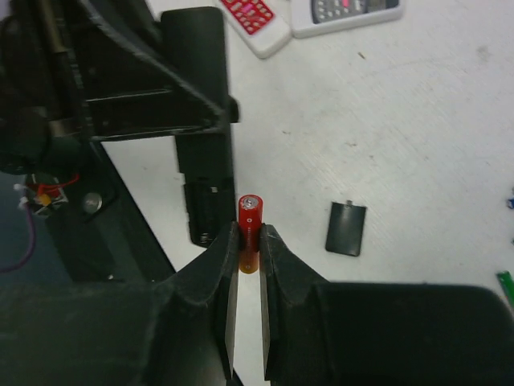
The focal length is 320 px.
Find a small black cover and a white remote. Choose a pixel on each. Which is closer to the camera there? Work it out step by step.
Small black cover: pixel (347, 217), depth ≈ 35.2 cm
White remote: pixel (263, 30), depth ≈ 40.8 cm
Compare the depths: 35.2 < 40.8
Closer: small black cover
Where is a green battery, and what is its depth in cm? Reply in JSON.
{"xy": [503, 277], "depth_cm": 30.3}
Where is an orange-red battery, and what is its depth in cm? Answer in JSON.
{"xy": [250, 204], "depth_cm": 13.2}
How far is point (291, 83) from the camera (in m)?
0.40
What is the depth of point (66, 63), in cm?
17.2
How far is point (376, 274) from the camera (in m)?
0.34
